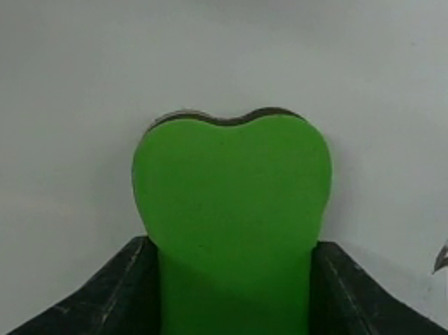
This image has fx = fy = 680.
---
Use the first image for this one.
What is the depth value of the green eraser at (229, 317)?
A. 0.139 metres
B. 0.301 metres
A
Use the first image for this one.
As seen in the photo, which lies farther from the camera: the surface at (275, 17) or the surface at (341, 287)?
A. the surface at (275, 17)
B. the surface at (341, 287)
A
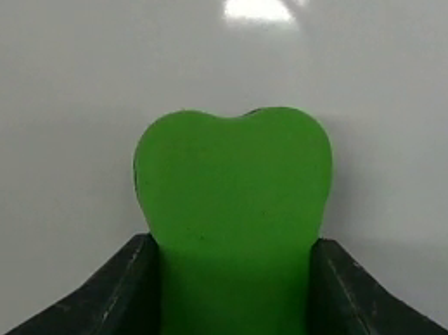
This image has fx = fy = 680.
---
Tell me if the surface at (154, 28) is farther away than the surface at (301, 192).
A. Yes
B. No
A
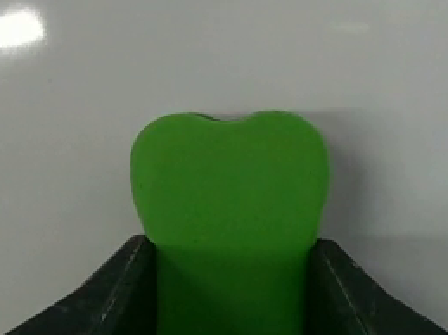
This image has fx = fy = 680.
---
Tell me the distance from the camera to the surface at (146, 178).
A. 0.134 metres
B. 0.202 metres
A
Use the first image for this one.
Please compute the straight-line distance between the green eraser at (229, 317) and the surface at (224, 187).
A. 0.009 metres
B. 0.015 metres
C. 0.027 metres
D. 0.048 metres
C
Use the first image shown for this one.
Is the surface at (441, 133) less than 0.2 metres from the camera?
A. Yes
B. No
A
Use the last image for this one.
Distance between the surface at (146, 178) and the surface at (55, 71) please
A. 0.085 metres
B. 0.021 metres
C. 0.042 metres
C
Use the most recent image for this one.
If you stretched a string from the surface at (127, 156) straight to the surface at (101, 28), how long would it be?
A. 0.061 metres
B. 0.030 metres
B
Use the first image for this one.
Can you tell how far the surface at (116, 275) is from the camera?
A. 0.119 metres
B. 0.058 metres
A
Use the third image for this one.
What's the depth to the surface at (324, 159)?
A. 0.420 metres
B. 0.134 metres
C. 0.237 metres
B
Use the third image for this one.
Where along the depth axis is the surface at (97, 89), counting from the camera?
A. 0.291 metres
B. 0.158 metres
B
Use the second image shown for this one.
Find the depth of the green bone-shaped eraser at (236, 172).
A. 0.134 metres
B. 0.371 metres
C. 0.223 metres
A
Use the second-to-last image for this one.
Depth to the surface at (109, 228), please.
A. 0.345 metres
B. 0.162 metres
B
